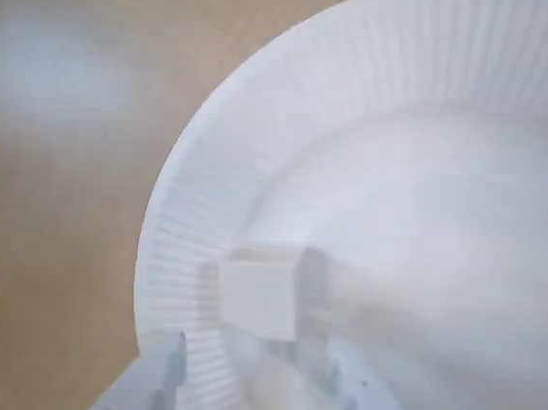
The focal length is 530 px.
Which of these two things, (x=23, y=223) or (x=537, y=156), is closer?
(x=537, y=156)

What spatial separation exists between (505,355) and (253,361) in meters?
0.08

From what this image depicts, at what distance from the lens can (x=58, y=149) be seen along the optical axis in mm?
169

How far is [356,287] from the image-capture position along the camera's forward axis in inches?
5.85

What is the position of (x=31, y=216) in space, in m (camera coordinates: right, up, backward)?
(-0.091, -0.004, -0.176)

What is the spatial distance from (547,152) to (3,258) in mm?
195

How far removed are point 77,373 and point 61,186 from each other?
73 mm

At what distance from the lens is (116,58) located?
16.1 cm

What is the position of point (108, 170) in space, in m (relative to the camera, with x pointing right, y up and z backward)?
(-0.055, 0.011, -0.165)

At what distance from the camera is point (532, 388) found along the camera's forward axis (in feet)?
0.41

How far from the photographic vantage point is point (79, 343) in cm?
17.9

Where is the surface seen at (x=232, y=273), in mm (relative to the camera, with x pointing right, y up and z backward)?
(-12, -19, -147)

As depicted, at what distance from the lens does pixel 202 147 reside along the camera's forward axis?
0.496 ft

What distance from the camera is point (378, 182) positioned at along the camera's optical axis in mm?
146

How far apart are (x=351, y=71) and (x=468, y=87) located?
0.105ft

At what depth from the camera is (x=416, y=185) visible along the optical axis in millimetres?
143

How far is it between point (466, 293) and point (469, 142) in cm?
4.2

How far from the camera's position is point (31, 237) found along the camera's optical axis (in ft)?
0.58

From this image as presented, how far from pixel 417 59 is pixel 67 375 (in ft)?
0.56
